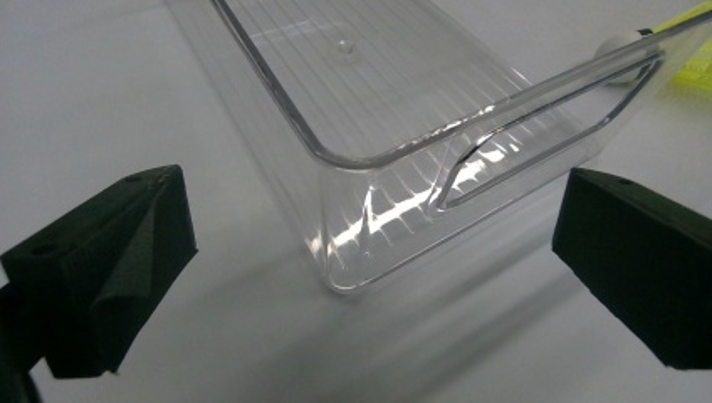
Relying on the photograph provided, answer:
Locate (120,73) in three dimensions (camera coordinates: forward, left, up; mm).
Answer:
(193, 126, 69)

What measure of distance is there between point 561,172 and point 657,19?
0.578 feet

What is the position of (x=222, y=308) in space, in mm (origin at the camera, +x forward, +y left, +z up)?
(129, 47, -38)

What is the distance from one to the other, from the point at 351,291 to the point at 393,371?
0.101 feet

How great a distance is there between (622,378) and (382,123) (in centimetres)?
13.9

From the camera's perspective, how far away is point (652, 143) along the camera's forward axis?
0.185 meters

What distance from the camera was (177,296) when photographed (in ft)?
0.427

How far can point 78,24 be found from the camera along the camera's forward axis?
0.214 metres

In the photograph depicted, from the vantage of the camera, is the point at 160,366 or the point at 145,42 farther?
the point at 145,42

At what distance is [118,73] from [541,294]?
0.229m

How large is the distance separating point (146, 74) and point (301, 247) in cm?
13.4

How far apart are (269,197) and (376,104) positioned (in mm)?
76

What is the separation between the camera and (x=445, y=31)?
0.752 ft

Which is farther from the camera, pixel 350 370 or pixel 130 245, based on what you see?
pixel 350 370

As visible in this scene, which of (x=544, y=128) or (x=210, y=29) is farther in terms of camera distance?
(x=210, y=29)

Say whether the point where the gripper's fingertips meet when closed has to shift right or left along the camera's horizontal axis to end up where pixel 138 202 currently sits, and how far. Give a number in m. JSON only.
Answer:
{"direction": "left", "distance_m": 0.045}

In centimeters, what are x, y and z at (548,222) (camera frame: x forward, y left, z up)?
(15.5, -8.2, -0.9)

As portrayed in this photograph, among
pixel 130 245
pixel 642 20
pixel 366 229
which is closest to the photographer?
pixel 130 245

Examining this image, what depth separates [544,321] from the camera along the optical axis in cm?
13.2

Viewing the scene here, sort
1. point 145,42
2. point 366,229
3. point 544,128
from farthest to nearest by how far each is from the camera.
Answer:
1. point 145,42
2. point 544,128
3. point 366,229

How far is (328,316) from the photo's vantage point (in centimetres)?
12.9

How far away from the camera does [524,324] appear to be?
0.131 meters

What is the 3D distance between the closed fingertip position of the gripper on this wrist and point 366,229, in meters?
0.044

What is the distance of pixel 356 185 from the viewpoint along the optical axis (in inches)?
6.32

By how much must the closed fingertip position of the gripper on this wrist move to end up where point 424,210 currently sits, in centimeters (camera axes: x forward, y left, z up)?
(4.8, -2.4, -0.8)

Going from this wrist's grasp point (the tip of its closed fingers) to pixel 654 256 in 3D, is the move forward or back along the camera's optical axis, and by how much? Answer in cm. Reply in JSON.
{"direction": "back", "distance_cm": 4.2}

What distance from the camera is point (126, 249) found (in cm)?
6.4
